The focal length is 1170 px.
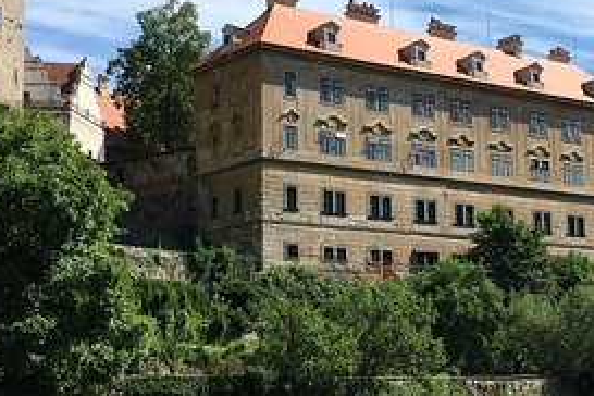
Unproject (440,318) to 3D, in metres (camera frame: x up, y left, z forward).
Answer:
(-5.84, -6.95, 56.37)

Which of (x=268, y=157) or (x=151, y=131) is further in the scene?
(x=151, y=131)

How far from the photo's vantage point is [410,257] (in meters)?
65.6

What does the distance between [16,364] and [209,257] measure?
82.1 ft

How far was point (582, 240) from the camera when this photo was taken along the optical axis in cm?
7291

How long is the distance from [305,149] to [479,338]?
14274 millimetres

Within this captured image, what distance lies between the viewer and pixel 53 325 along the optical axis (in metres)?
32.8

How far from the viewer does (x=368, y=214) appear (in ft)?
212

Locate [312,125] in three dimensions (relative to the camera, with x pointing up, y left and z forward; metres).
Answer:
(3.93, -0.84, 63.76)

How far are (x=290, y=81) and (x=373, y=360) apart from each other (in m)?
23.0

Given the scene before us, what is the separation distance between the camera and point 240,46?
2529 inches

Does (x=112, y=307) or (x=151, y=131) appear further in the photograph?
(x=151, y=131)

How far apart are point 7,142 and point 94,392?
8.13 m

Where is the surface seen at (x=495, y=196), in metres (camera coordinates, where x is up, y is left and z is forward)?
(0.06, -11.84, 69.78)

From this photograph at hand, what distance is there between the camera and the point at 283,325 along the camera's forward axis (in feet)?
141

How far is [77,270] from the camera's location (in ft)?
109

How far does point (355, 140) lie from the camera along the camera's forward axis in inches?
2563

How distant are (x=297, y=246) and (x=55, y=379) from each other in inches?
1124

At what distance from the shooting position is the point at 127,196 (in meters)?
36.4

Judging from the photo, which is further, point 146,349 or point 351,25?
point 351,25

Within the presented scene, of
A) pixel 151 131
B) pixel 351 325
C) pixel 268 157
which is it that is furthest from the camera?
pixel 151 131

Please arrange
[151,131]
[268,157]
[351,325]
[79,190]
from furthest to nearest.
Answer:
[151,131]
[268,157]
[351,325]
[79,190]

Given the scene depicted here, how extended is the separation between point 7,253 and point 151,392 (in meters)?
8.34
